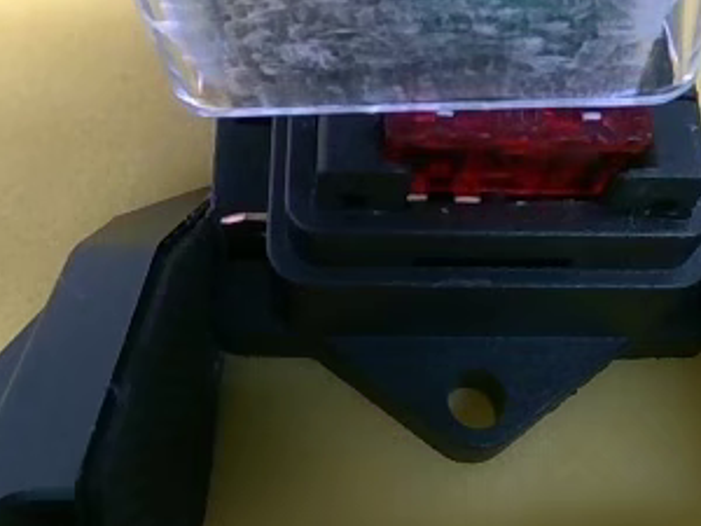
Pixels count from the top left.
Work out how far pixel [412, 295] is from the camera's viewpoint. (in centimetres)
8.1 cm.
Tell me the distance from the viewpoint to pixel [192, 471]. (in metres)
0.080 m.
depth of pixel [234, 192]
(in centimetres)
8.6 cm.
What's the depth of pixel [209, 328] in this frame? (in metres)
0.085 m.
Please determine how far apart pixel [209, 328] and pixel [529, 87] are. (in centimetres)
3.8 cm.
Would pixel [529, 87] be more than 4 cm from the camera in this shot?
Yes.
